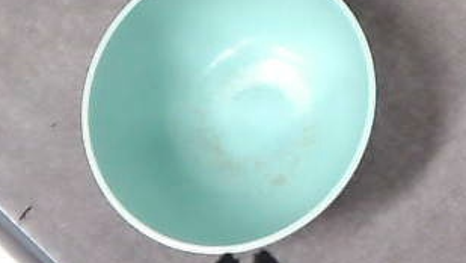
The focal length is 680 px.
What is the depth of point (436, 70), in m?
0.300
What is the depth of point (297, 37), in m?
0.305
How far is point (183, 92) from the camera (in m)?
0.317
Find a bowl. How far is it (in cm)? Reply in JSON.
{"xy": [228, 91], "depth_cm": 32.0}
